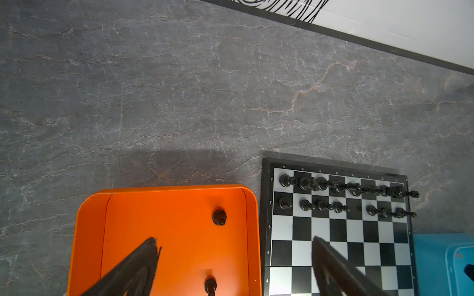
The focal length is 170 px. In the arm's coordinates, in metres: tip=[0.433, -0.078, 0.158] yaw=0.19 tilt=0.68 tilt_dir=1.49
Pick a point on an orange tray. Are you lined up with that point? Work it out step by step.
Orange tray: at (120, 216)
Going straight down, the gripper lands at: (211, 209)
Offset right in the picture ≈ -0.115 m
Offset up in the picture ≈ -0.004 m
Picture right, in the arm's axes = (cos(yaw), sin(yaw)) = (cos(0.19), sin(0.19)) = (0.982, 0.189)
Picture up, in the arm's axes = (-sin(yaw), cos(yaw)) = (-0.189, 0.982)
Move = offset right · picture right + offset up · picture up = -0.115 · (0.982, 0.189) + (-0.004) · (-0.189, 0.982) = (-0.112, -0.026) m
New position = tip + move = (0.433, -0.078) + (-0.112, -0.026) = (0.321, -0.104) m
Length of the move = √((-0.112)² + (-0.026)²) = 0.115 m
Lined up (within 0.02 m)? 0.115 ≥ 0.02, so no
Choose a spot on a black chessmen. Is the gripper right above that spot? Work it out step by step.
Black chessmen: at (306, 206)
Going straight down, the gripper lands at: (211, 209)
Offset right in the picture ≈ 0.136 m
Offset up in the picture ≈ 0.003 m
Picture right, in the arm's axes = (cos(yaw), sin(yaw)) = (cos(0.19), sin(0.19)) = (0.982, 0.189)
Picture up, in the arm's axes = (-sin(yaw), cos(yaw)) = (-0.189, 0.982)
Move = offset right · picture right + offset up · picture up = 0.136 · (0.982, 0.189) + 0.003 · (-0.189, 0.982) = (0.133, 0.029) m
New position = tip + move = (0.433, -0.078) + (0.133, 0.029) = (0.566, -0.049) m
Length of the move = √(0.133² + 0.029²) = 0.136 m
Lined up (within 0.02 m)? 0.136 ≥ 0.02, so no
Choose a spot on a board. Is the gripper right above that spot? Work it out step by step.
Board: at (372, 241)
Going straight down, the gripper lands at: (211, 209)
Offset right in the picture ≈ 0.262 m
Offset up in the picture ≈ -0.052 m
Picture right, in the arm's axes = (cos(yaw), sin(yaw)) = (cos(0.19), sin(0.19)) = (0.982, 0.189)
Picture up, in the arm's axes = (-sin(yaw), cos(yaw)) = (-0.189, 0.982)
Move = offset right · picture right + offset up · picture up = 0.262 · (0.982, 0.189) + (-0.052) · (-0.189, 0.982) = (0.267, -0.002) m
New position = tip + move = (0.433, -0.078) + (0.267, -0.002) = (0.700, -0.080) m
Length of the move = √(0.267² + (-0.002)²) = 0.267 m
Lined up (within 0.02 m)? 0.267 ≥ 0.02, so no
